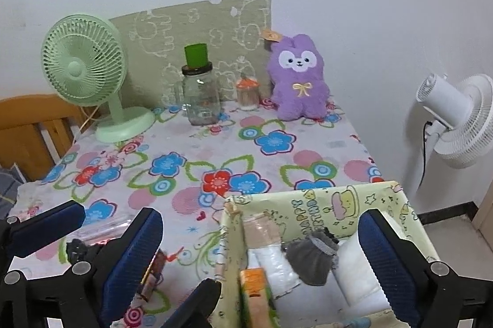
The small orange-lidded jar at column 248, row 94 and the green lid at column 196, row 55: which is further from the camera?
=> small orange-lidded jar
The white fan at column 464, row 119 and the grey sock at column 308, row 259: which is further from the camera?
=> white fan
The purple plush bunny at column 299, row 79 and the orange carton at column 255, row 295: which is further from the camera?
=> purple plush bunny
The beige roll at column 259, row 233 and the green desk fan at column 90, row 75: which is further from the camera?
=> green desk fan
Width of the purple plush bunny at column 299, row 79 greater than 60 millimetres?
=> yes
